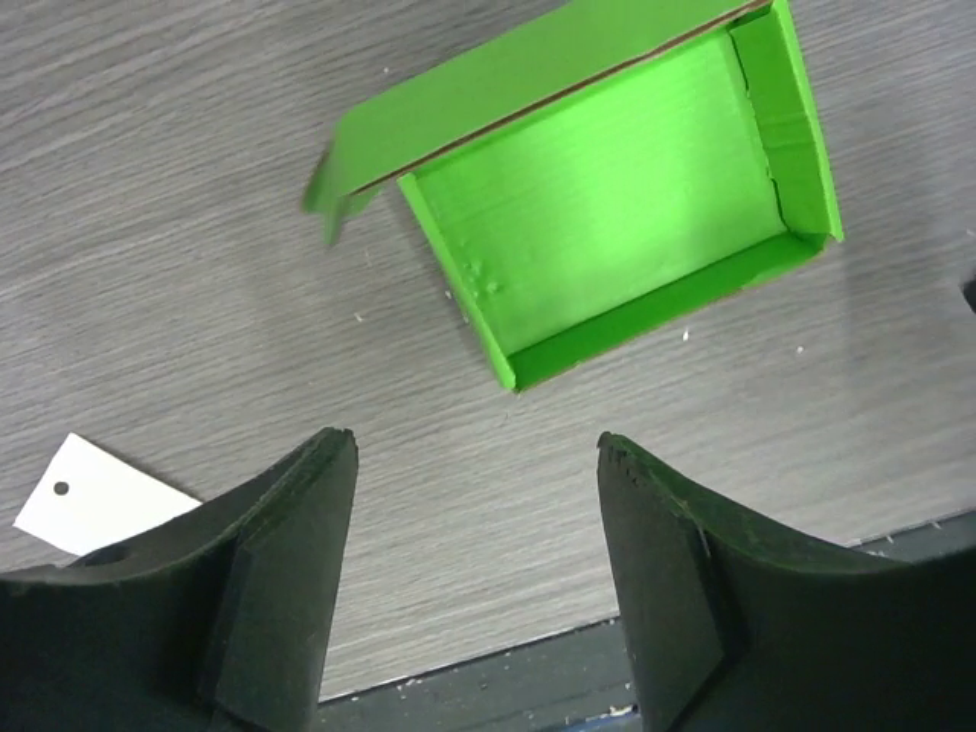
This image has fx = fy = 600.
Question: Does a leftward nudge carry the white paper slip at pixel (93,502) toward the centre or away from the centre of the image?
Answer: Away from the centre.

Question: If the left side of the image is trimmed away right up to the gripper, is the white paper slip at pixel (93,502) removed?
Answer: Yes.

